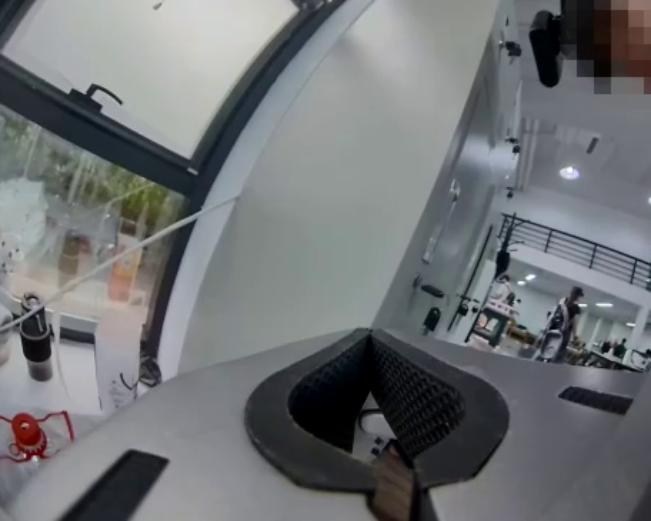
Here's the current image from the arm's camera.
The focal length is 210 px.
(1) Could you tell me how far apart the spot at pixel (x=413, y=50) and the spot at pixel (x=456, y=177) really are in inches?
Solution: 9.7
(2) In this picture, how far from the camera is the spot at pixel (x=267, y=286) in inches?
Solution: 12.9
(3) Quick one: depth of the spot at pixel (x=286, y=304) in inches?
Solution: 11.5
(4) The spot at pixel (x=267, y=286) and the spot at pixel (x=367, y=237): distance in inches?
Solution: 7.0
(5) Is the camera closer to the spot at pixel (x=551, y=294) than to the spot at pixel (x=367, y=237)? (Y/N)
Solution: N
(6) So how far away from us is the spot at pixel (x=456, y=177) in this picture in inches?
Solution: 8.6
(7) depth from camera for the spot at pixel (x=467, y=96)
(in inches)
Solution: 6.7
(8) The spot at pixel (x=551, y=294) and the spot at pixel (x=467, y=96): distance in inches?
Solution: 275.5
